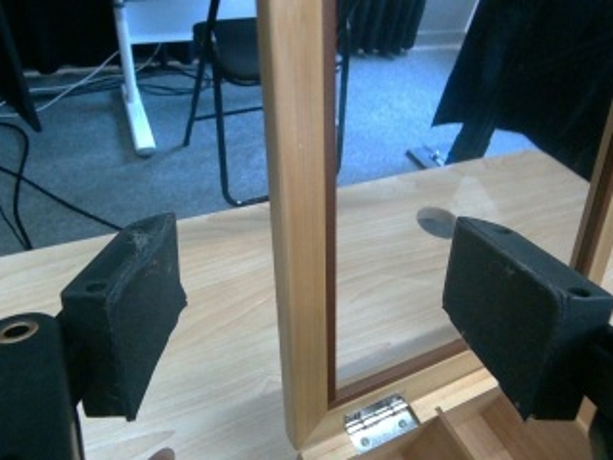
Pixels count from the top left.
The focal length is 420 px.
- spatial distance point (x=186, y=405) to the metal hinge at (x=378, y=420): 13.6 centimeters
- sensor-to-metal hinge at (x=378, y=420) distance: 22.0 centimeters
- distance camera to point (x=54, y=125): 148.7 centimeters
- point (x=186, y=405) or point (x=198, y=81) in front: Point (x=186, y=405)
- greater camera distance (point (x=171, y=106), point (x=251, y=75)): Point (x=171, y=106)
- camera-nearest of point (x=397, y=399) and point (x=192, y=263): Point (x=397, y=399)
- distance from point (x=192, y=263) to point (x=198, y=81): 101.3 centimeters
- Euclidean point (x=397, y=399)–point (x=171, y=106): 169.2 centimeters
